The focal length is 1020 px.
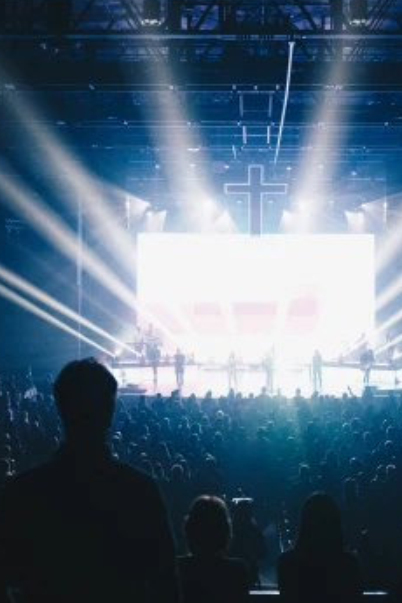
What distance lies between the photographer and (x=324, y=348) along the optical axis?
3416cm

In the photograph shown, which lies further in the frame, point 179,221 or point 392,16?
point 179,221

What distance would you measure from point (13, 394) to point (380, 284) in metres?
14.0

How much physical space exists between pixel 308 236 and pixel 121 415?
1314cm

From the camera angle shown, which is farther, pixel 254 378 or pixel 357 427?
pixel 254 378

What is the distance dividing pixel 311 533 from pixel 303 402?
45.4 ft

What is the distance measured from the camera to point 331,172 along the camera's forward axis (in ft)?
98.2

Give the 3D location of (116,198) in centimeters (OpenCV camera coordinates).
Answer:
(-256, -313, 3086)

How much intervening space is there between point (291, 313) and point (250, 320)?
1.34 meters

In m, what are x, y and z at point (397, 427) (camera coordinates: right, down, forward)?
(2.93, 1.86, 15.29)

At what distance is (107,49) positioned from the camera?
21.1 meters

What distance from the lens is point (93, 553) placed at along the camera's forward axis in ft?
9.85

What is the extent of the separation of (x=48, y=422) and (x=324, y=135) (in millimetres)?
12040

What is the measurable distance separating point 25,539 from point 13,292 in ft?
88.6

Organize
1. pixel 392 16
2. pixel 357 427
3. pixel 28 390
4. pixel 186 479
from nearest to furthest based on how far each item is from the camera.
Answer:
1. pixel 186 479
2. pixel 357 427
3. pixel 392 16
4. pixel 28 390

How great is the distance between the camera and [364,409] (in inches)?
703

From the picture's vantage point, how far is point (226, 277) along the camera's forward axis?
31.3 meters

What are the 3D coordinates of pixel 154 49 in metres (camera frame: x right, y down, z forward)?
(-0.80, -4.31, 17.25)

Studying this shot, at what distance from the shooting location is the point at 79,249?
30374 mm

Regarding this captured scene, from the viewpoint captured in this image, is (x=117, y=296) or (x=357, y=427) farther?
(x=117, y=296)

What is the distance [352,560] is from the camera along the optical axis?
4.96 m

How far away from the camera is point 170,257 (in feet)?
103

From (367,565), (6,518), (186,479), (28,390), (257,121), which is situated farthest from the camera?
(28,390)
